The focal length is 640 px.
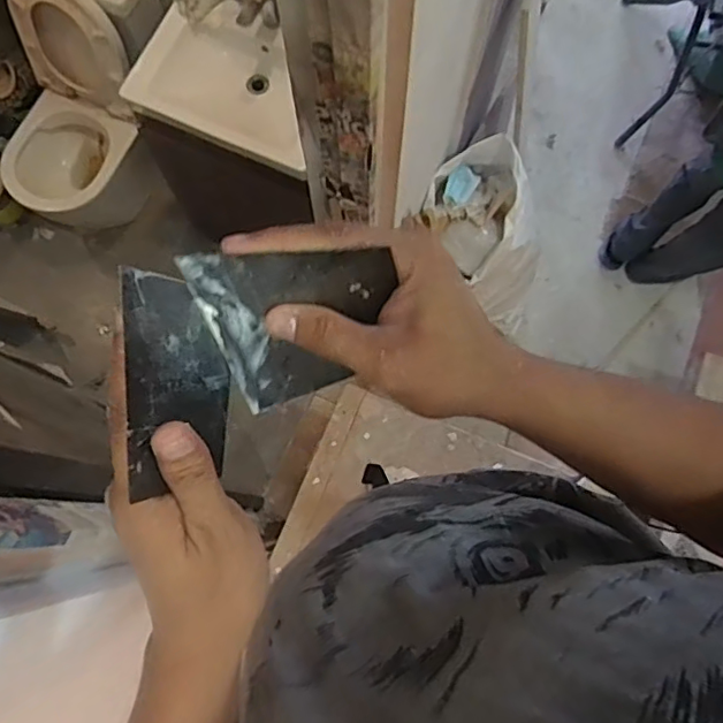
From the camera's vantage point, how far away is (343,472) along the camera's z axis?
1.530 metres

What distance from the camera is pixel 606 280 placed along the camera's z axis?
7.456 ft

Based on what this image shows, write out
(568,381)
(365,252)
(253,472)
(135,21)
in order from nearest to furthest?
(365,252), (568,381), (135,21), (253,472)

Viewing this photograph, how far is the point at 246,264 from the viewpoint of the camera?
1.001 ft

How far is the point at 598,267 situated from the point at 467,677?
2.183 meters

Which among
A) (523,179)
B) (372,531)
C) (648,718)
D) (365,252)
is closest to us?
(648,718)

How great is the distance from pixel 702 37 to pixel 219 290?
8.147 feet

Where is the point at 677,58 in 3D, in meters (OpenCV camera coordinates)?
(1.159, -1.113, 2.366)

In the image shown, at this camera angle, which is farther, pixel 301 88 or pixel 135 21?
pixel 135 21

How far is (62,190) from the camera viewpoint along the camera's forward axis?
82.85 inches

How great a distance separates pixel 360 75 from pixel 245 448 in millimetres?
1479

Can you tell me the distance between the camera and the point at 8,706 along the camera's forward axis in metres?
0.537

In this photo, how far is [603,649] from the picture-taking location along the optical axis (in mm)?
264

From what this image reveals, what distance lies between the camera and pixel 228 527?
0.990 feet

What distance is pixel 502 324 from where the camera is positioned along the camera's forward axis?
205.1 centimetres

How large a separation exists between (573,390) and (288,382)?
0.159 m

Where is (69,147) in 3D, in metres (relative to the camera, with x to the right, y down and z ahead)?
(-0.935, -0.684, 2.066)

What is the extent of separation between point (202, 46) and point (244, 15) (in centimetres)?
17.2

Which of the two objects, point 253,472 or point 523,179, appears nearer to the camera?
point 523,179

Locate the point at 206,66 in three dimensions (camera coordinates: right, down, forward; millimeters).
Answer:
(-406, -774, 1691)

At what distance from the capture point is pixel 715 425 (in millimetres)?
375

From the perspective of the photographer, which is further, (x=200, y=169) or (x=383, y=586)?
(x=200, y=169)

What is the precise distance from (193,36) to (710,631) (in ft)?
5.893
